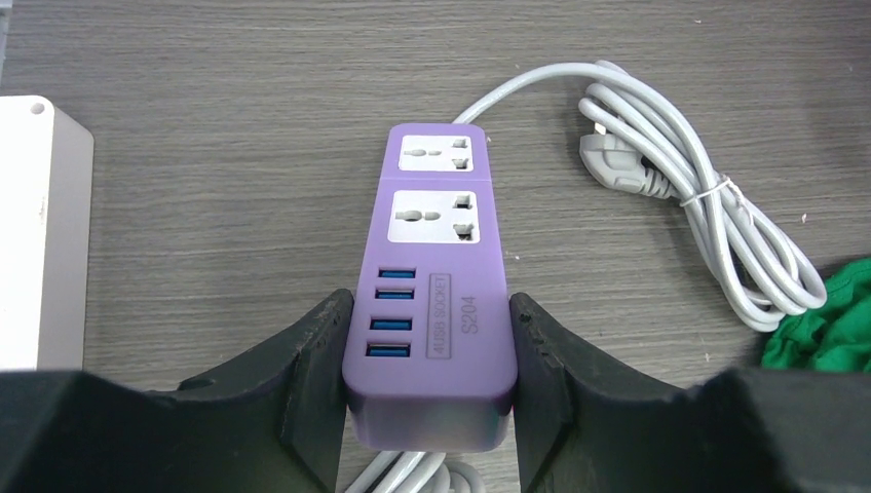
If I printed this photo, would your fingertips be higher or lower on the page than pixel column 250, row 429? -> Higher.
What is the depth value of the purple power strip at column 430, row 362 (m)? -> 0.121 m.
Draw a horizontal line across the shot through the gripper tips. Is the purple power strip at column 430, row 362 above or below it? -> Below.
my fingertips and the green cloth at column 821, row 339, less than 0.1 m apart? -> Nope.
